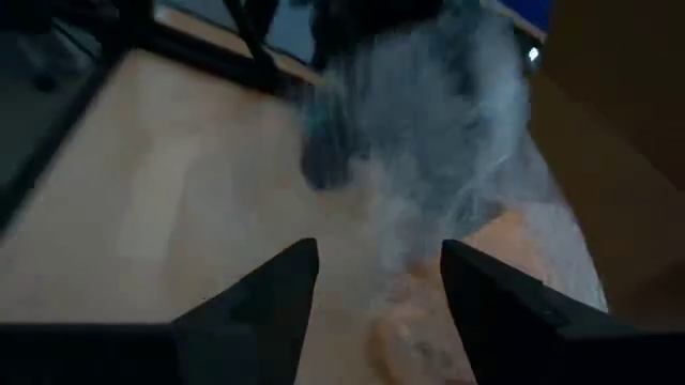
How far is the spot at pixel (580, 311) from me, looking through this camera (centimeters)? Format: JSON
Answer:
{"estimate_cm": 6.2}
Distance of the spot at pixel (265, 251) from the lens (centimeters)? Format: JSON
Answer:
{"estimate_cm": 40.5}
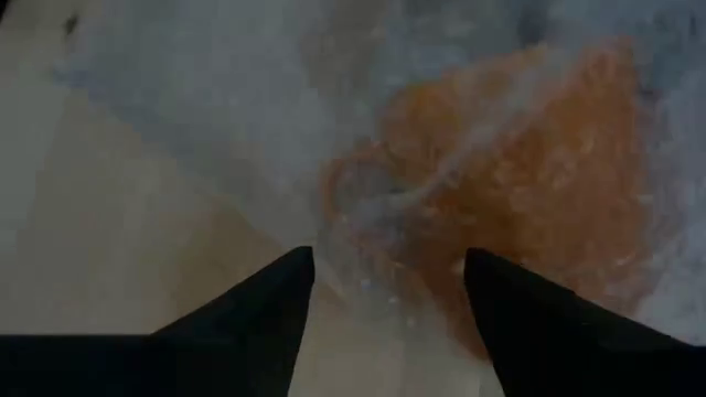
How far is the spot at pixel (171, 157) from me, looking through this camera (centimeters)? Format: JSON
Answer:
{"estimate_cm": 15.8}
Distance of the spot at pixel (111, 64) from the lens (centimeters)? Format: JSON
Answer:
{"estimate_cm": 15.7}
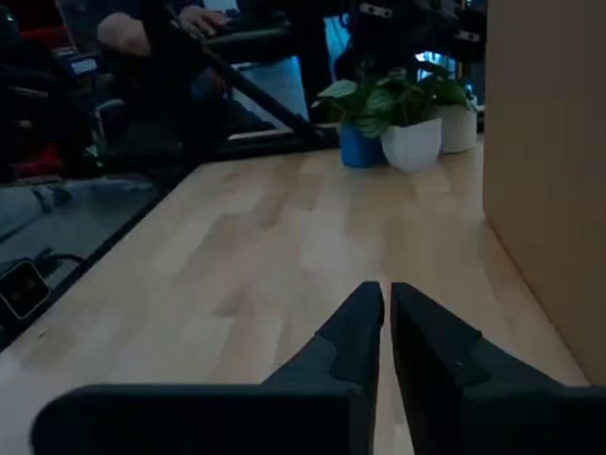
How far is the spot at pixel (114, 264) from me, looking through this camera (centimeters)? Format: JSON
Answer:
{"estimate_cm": 50.3}
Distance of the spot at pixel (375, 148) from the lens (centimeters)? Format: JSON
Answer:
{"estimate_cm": 61.4}
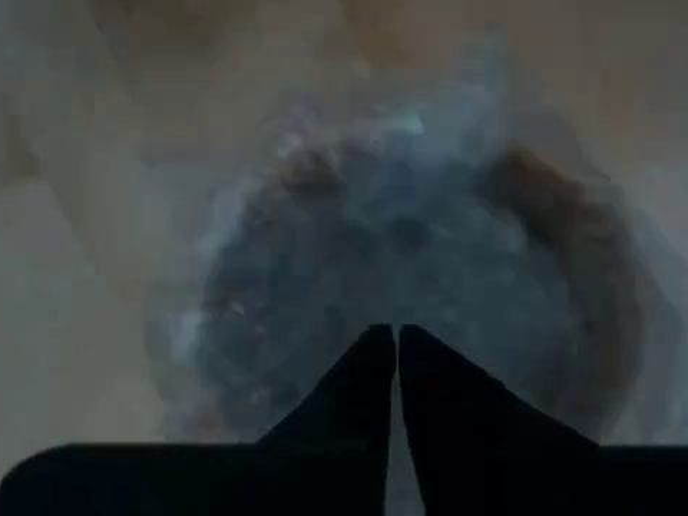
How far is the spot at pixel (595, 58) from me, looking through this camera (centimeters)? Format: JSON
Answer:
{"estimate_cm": 18.8}
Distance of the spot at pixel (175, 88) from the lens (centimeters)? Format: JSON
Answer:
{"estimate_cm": 17.7}
